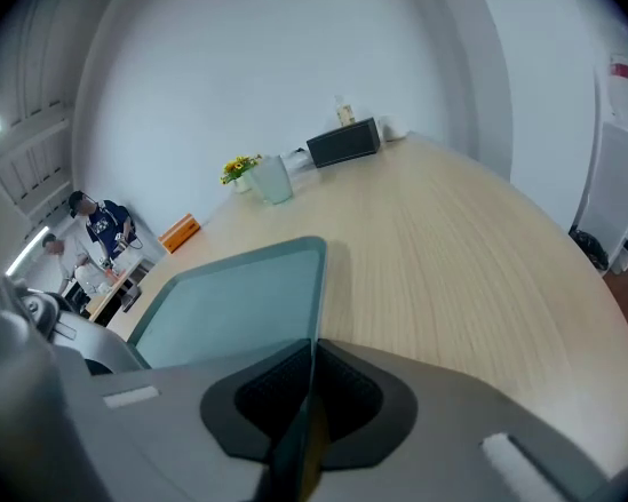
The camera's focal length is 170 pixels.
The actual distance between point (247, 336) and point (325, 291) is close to 8.0 centimeters.
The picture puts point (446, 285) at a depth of 10.3 centimeters.
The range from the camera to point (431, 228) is 14.9 centimeters.
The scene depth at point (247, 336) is 13.6 centimeters.
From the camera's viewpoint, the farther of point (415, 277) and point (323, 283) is point (323, 283).
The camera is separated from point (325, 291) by 14.5 centimeters.
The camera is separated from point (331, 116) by 65.2 centimeters.
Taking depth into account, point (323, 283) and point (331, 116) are 80.6 centimeters apart.
